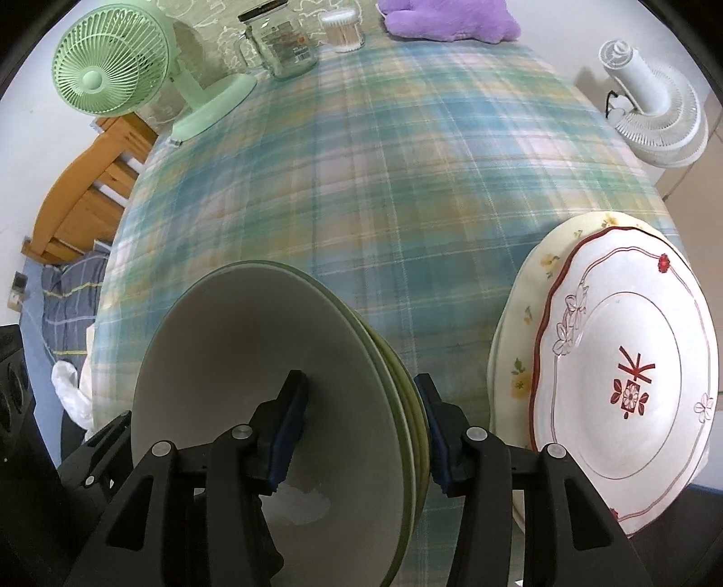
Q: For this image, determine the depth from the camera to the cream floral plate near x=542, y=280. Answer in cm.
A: I'd estimate 11.6 cm.
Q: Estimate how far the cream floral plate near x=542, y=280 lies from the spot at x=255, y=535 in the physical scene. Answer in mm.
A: It comes to 149 mm.
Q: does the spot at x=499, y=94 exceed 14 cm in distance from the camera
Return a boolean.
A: true
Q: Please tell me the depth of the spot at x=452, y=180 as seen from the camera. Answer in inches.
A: Looks like 7.4 in.
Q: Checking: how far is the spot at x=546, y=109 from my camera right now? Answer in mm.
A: About 190 mm from the camera.
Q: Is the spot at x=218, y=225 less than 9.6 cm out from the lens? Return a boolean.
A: false
